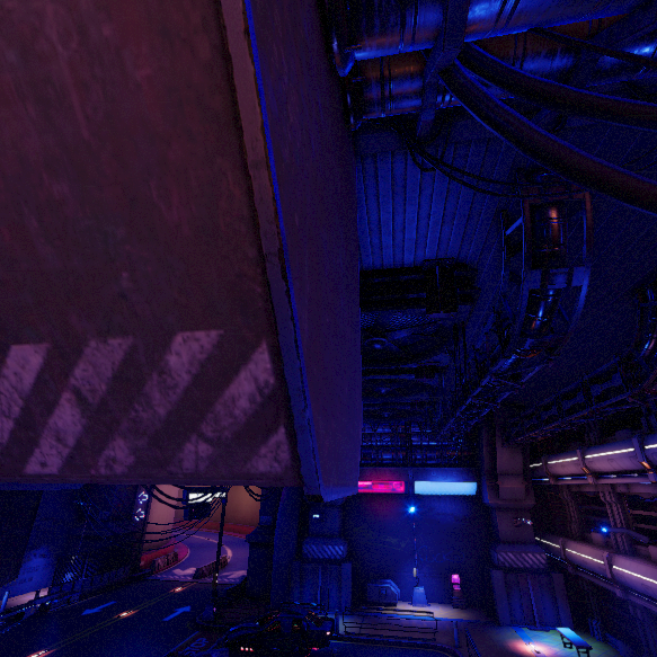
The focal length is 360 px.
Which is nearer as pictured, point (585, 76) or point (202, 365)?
point (202, 365)

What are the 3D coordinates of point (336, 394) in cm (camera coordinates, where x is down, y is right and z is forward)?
(42, 5, 229)

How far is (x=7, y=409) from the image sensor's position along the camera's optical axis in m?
1.81

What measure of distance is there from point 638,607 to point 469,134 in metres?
21.9

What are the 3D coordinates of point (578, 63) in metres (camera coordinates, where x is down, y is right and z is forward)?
(-2.65, 2.50, 3.61)

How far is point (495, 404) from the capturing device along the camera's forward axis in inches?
466

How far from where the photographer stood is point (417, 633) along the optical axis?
19.9 meters

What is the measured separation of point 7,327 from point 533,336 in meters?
7.80

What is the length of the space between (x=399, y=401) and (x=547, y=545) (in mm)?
15527

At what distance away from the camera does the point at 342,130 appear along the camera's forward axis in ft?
12.1

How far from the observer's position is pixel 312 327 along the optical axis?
1.69 meters

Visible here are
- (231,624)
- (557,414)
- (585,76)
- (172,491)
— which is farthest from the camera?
(172,491)

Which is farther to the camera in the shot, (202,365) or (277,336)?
(202,365)

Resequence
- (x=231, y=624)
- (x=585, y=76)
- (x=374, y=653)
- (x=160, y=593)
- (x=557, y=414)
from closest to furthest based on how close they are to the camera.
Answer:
1. (x=585, y=76)
2. (x=557, y=414)
3. (x=374, y=653)
4. (x=231, y=624)
5. (x=160, y=593)

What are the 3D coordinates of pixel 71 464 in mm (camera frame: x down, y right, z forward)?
(718, -1354, 1902)

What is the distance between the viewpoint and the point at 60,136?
4.22 feet

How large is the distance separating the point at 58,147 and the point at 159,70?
19.0 inches

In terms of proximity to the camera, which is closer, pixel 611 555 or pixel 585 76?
pixel 585 76

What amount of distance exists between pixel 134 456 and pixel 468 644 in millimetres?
22394

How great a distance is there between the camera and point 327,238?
229cm

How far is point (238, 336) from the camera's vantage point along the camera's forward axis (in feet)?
4.89

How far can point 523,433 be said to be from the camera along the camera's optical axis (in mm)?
19959

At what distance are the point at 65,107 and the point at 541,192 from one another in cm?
700
